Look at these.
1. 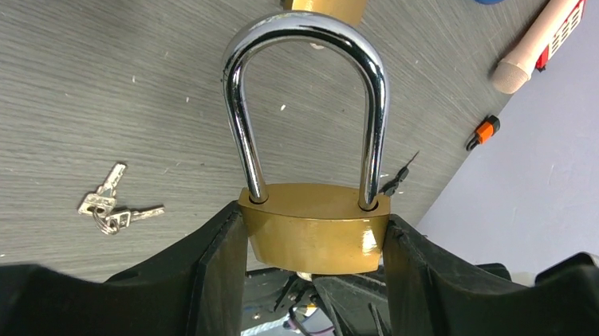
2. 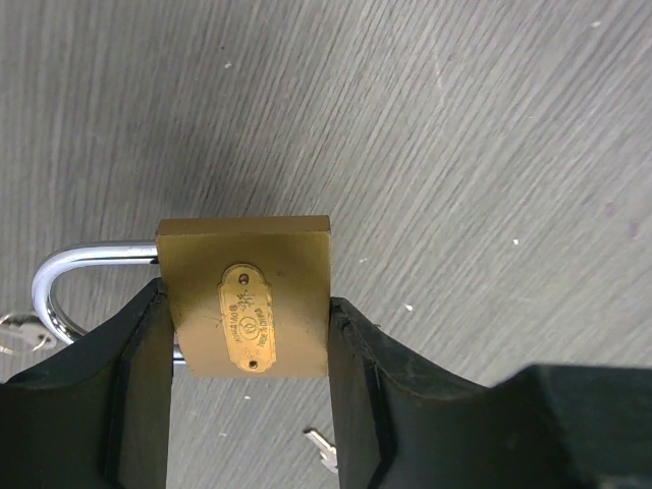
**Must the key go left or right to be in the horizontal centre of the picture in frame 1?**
Right.

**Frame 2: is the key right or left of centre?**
Left.

